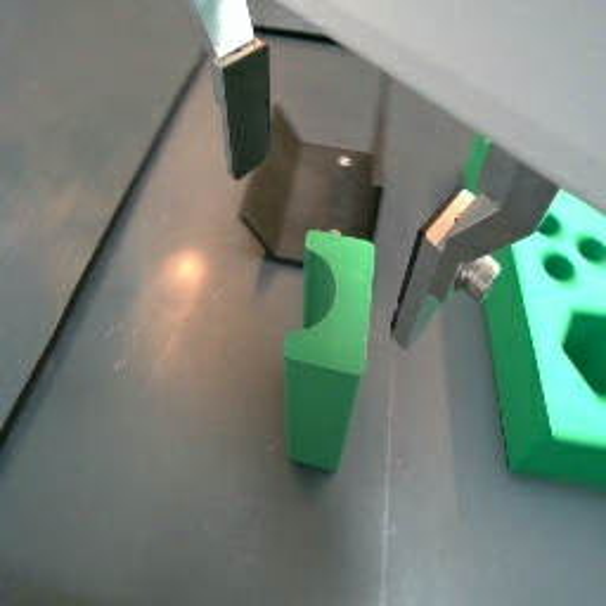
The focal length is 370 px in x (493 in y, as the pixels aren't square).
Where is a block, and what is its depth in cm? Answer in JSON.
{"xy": [325, 363], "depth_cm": 15.9}
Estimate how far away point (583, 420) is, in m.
0.201
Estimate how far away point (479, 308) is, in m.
0.296
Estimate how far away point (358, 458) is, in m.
0.242
